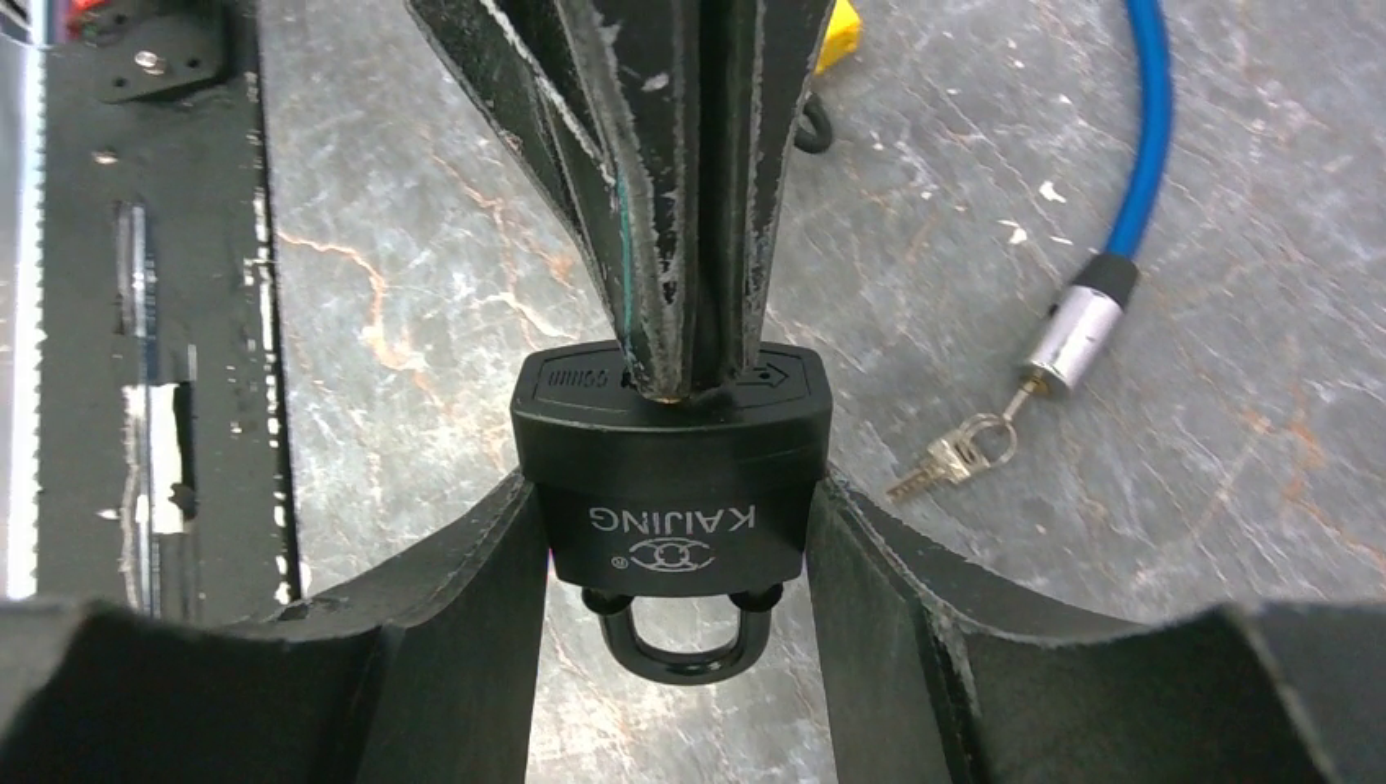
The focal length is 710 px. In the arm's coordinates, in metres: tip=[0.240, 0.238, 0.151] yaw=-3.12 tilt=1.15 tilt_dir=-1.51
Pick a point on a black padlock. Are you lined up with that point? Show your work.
Black padlock: pixel (670, 474)
Going straight down, the gripper lands at: (682, 473)
Error right in the image ≈ 0.001 m
Error up in the image ≈ -0.005 m
Image right, in the arm's axes = (cos(yaw), sin(yaw)) = (cos(-3.12), sin(-3.12)) = (-1.000, -0.022)
Image up, in the arm's axes = (-sin(yaw), cos(yaw)) = (0.022, -1.000)
Move = error right × image right + error up × image up = 0.001 × (-1.000, -0.022) + (-0.005) × (0.022, -1.000) = (-0.001, 0.005) m
Goal = tip + move = (0.240, 0.238) + (-0.001, 0.005) = (0.239, 0.243) m
Length of the move = √((-0.001)² + 0.005²) = 0.005 m
Lined up (within 0.02 m)? 0.005 < 0.02, so yes
